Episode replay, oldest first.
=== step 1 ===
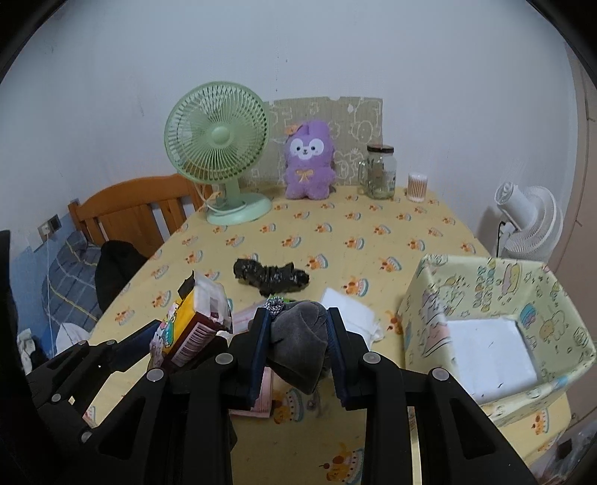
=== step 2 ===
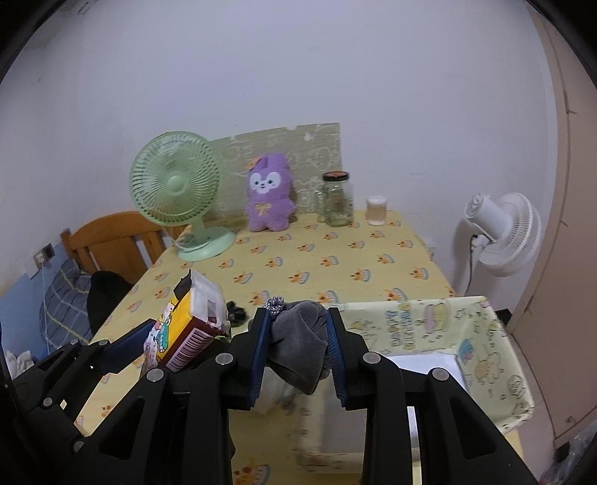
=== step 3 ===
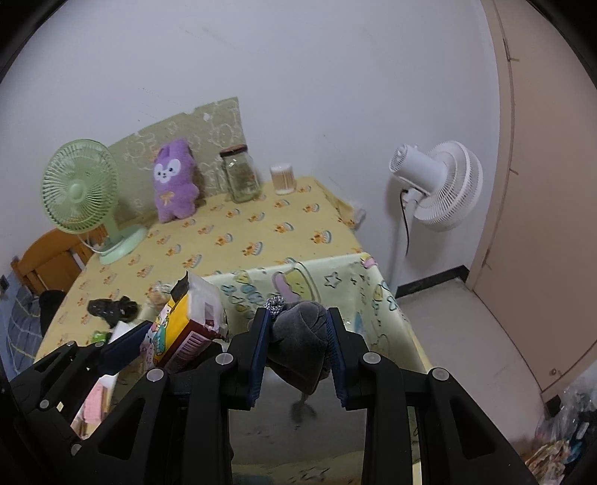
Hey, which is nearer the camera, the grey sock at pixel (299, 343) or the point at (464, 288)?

the grey sock at pixel (299, 343)

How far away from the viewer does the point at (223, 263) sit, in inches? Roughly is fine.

~15 in

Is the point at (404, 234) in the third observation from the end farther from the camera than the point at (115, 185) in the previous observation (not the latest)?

no

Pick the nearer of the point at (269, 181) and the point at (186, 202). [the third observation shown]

the point at (186, 202)

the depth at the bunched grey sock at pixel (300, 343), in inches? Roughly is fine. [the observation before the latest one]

~4 in

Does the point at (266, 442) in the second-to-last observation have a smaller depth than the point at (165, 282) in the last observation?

yes

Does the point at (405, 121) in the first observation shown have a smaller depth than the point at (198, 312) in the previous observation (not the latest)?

no

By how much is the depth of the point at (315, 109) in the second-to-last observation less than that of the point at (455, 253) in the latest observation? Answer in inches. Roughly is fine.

18 in

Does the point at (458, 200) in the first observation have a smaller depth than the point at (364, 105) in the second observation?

no

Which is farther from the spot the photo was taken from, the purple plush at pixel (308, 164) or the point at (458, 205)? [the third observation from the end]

the point at (458, 205)

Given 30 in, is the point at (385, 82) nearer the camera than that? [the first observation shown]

yes

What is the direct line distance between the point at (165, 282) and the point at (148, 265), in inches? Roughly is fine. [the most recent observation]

~4 in

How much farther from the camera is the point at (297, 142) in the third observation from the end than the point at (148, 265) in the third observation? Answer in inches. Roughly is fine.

6 in

